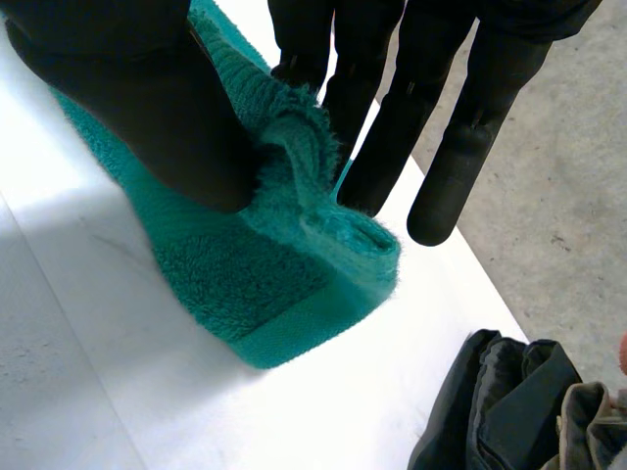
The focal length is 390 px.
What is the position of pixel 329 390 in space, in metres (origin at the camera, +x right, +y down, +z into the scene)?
(0.011, 0.087, 0.211)

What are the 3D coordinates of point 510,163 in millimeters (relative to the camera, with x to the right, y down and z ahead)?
(280, -96, 534)

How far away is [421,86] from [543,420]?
0.804ft

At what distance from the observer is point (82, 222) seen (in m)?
0.154

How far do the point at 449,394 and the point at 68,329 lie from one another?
10.18 inches

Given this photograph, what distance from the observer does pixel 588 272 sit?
0.509m

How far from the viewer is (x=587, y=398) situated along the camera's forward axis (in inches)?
10.52

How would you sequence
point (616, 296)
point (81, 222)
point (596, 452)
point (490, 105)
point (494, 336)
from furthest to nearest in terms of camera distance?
1. point (616, 296)
2. point (494, 336)
3. point (596, 452)
4. point (81, 222)
5. point (490, 105)

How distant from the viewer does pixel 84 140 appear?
0.556 feet

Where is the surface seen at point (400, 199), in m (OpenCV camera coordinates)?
(0.107, -0.039, 0.459)

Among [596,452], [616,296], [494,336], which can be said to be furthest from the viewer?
[616,296]

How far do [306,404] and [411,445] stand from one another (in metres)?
0.090

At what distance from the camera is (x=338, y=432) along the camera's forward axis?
0.664ft

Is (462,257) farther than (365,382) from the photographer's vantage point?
Yes

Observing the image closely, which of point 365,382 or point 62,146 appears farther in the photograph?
point 365,382

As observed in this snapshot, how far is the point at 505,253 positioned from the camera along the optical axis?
55.8 centimetres

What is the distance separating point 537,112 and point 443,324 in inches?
13.29

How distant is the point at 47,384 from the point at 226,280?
0.068 meters

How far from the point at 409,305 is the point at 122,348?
9.32 inches

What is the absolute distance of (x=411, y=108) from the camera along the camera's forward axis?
12.9cm

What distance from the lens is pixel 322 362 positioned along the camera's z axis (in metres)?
0.217

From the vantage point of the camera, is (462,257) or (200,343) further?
(462,257)

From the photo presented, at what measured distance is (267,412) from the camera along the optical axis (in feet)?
0.578
